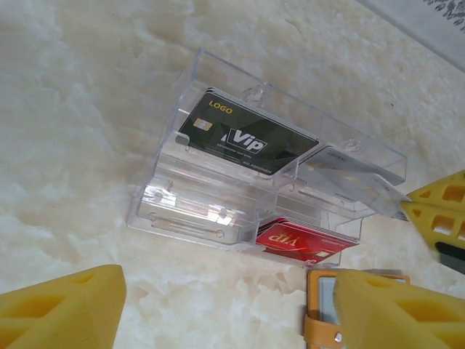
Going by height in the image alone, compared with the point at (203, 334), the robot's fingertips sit higher.
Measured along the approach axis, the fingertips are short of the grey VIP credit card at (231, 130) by 12 cm.
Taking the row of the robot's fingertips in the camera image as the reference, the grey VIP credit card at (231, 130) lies above it.
